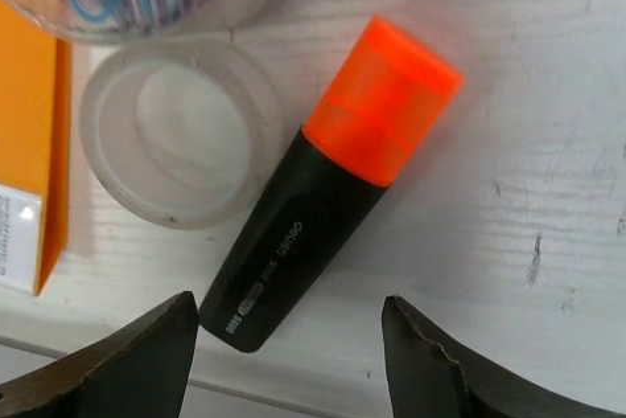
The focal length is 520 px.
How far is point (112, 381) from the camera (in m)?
0.090
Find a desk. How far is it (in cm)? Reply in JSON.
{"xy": [575, 125], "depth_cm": 12.8}
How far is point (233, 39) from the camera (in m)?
0.136
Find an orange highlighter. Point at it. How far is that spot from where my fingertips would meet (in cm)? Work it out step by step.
Where the fingertips would meet: pixel (288, 309), depth ≈ 14.9 cm
Orange highlighter: pixel (338, 191), depth ≈ 13.1 cm
Forward = object depth - fingertip depth = 13.1 - 14.9 = -1.8 cm
Right of the fingertips ≈ 1.3 cm
Down from the fingertips ≈ -3.2 cm
Distance = √(forward² + right² + down²) = √((-1.8)² + 1.3² + (-3.2)²) = 3.9 cm
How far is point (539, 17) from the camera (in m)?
0.120
